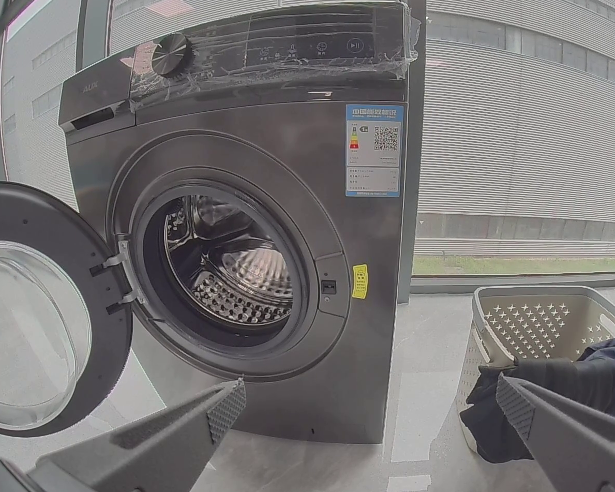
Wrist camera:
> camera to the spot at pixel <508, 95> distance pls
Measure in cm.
80.6
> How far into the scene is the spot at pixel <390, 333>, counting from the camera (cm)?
39.7
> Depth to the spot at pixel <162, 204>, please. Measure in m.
0.397
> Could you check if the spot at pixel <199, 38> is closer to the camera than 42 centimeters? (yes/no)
yes
